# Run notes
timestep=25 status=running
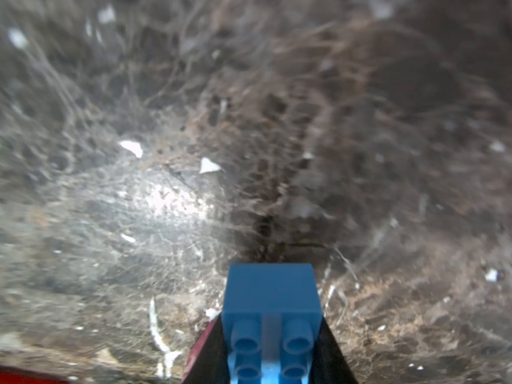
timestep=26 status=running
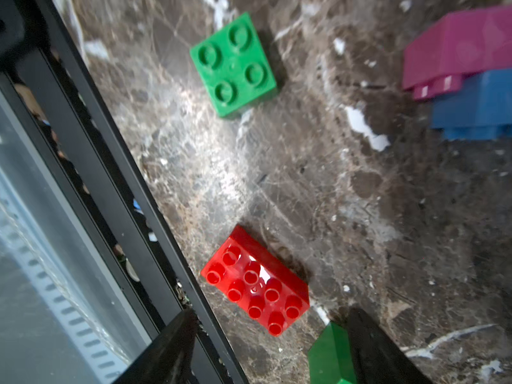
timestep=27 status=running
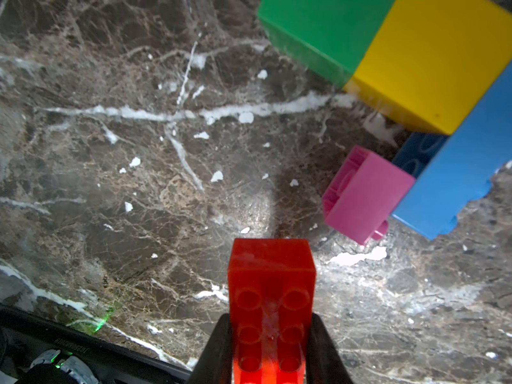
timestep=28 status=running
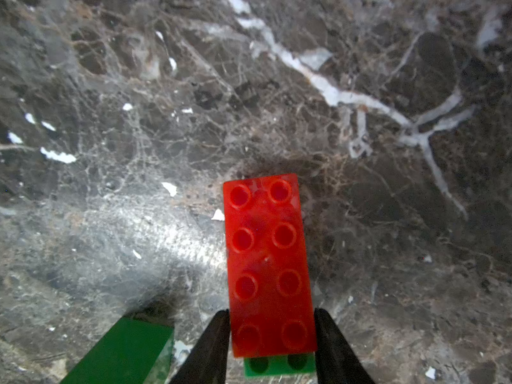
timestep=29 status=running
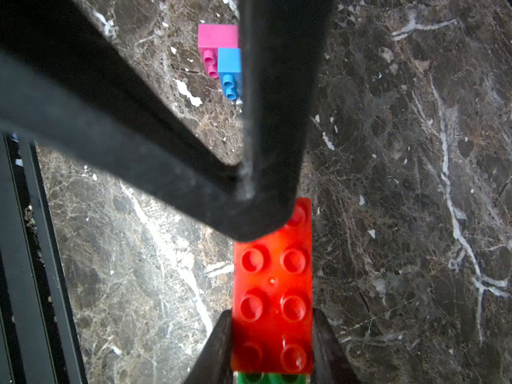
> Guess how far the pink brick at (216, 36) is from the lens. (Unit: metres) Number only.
0.175
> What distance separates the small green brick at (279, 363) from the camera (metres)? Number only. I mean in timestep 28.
0.085
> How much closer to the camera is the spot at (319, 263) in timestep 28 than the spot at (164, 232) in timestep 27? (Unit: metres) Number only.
0.037
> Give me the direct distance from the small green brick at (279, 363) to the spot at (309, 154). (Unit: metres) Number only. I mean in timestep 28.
0.085
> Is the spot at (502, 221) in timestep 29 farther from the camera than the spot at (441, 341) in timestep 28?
Yes
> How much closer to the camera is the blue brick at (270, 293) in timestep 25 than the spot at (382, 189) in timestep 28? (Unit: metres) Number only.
0.026
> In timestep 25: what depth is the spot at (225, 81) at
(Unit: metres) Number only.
0.074
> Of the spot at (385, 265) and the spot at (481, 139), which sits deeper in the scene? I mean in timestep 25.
spot at (385, 265)
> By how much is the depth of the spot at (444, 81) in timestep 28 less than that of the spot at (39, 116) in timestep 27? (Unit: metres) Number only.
0.054
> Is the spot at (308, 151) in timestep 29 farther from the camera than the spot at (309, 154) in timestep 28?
Yes
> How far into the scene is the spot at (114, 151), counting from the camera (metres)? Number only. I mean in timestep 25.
0.085
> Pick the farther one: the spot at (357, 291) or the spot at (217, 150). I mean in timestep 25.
spot at (357, 291)
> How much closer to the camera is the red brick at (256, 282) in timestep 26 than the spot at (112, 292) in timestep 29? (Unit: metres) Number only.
0.055
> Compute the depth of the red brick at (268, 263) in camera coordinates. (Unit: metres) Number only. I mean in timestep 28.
0.084
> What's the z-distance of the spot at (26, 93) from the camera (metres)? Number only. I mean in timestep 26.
0.146
